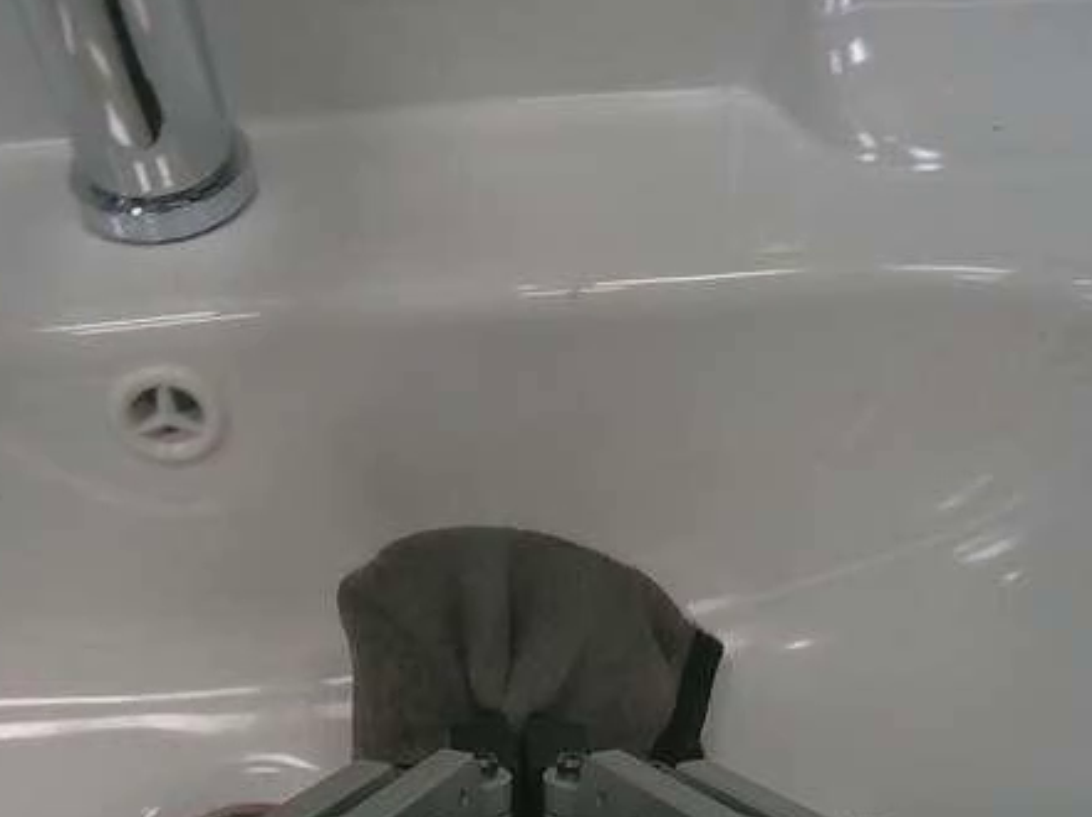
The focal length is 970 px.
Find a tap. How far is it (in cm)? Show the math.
Position in the image: (162, 164)
Opposite edges: (53, 90), (207, 40)
Apparent size = sqrt((207 - 53)^2 + (90 - 40)^2) = 162 px
True size ≈ 4.1 cm
Depth = focal length * true size / apparent size = 970 * 4.1 / 162 = 24.5 cm
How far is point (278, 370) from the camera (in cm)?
24.0
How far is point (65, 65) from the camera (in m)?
0.230
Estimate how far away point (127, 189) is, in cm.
24.9
